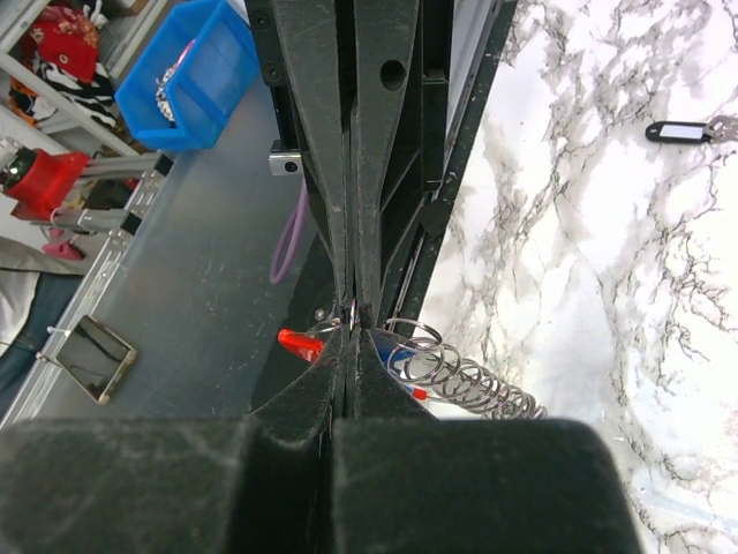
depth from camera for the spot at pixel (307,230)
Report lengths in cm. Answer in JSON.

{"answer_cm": 53.6}

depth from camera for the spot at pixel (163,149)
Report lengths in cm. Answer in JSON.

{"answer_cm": 76.5}

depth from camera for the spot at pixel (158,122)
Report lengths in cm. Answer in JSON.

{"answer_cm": 77.0}

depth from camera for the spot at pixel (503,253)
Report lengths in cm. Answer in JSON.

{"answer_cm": 40.3}

